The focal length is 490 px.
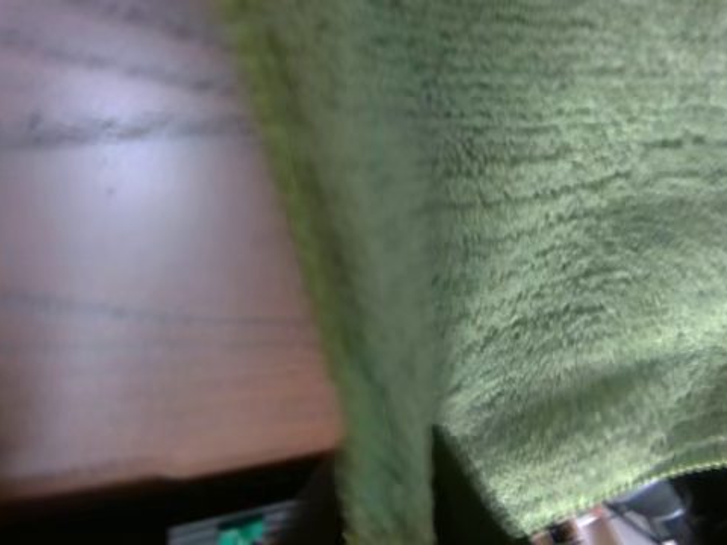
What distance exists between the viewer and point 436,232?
137 millimetres

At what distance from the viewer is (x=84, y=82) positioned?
9.2 centimetres

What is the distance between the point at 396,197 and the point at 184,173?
0.167ft

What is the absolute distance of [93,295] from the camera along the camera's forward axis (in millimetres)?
132

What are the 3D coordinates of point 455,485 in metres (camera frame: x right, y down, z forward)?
(0.013, 0.030, 0.068)

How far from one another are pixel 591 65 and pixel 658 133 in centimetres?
3.7

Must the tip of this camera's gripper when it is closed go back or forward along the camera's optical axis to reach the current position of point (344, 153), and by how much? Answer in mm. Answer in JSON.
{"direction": "forward", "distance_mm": 19}

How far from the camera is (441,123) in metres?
0.12

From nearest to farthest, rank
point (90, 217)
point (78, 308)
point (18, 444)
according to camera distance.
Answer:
point (90, 217)
point (78, 308)
point (18, 444)

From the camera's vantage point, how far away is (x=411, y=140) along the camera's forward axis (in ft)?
0.39

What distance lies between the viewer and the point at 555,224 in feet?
0.48

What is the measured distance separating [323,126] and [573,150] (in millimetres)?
70

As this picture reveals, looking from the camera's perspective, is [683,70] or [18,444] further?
[18,444]

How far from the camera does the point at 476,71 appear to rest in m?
0.11

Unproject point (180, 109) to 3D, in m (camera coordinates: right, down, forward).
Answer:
(-0.037, -0.033, 0.101)

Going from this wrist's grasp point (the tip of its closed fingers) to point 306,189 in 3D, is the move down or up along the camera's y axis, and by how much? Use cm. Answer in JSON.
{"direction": "up", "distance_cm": 5.4}

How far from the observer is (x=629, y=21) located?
0.360 feet

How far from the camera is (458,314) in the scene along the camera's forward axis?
0.513ft

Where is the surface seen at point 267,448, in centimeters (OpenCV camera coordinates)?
(-4.7, 8.7, 24.3)

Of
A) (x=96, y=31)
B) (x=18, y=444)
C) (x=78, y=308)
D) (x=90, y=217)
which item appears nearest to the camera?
(x=96, y=31)

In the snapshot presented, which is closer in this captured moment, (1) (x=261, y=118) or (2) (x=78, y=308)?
(1) (x=261, y=118)

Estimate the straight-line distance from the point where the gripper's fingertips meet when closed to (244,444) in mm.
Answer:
155

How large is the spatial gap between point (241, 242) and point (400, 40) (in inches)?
2.58

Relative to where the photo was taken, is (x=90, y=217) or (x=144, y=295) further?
(x=144, y=295)

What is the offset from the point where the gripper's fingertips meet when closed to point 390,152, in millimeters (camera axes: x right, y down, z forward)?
(3, -63, 22)

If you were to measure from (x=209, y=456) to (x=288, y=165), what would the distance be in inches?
6.54
